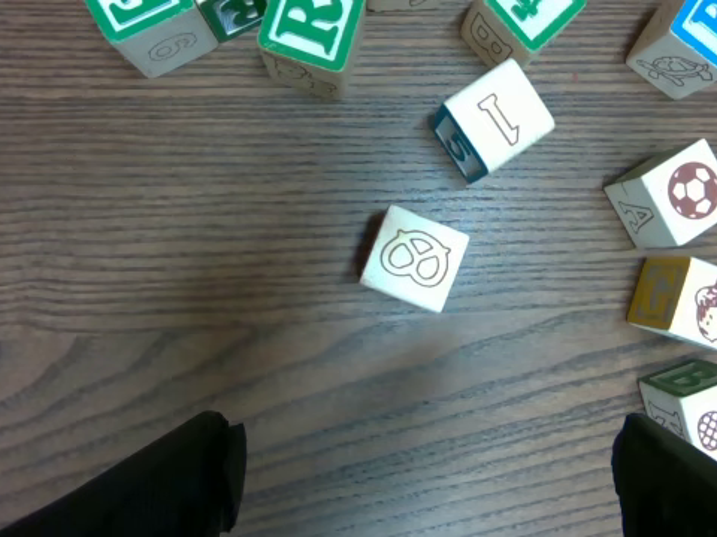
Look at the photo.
1. Should the jaws be shifted right to match up with the green-faced cube at (157,30)? (yes/no)
no
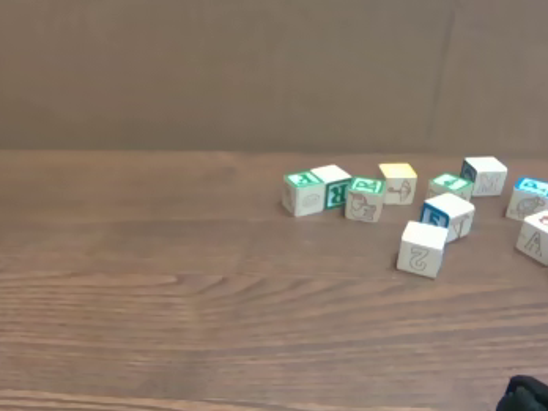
2. Should the jaws be shifted right to match up with the green-faced cube at (364,207)? (yes/no)
yes
